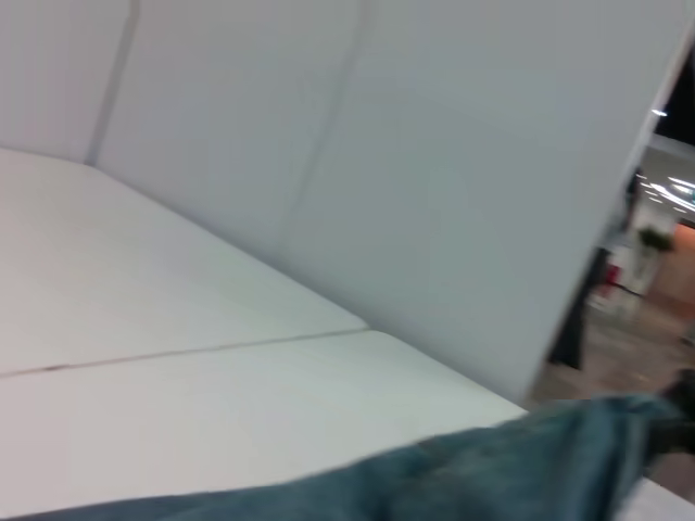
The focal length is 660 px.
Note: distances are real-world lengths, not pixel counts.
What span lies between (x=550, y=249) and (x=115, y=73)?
73.4 centimetres

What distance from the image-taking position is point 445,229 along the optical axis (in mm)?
821

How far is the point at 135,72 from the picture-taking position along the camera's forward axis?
1058mm

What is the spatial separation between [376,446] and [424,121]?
1.506 ft

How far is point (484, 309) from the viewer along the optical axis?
2.624ft

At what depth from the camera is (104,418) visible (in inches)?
15.99

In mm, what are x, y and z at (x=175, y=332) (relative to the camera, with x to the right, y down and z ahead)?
(-144, 60, 578)

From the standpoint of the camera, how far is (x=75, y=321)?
1.714 feet

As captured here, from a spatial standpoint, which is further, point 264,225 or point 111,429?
point 264,225

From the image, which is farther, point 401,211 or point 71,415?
point 401,211

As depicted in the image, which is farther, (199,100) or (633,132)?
(199,100)

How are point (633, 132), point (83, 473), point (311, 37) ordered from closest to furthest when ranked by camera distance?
point (83, 473) < point (633, 132) < point (311, 37)

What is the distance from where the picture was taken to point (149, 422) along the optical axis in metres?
0.420

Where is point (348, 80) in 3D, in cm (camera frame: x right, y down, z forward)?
(1.0, -24.4, 88.1)

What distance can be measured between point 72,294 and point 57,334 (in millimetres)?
90

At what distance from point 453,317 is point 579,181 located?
216mm

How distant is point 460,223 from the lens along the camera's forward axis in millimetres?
812

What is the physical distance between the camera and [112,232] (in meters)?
0.802

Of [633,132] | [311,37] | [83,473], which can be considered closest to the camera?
[83,473]

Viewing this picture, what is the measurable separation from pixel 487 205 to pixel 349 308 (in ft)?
0.754

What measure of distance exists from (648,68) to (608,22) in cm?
6.9

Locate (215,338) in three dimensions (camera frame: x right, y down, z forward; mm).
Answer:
(-113, 67, 600)

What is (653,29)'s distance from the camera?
0.712 metres
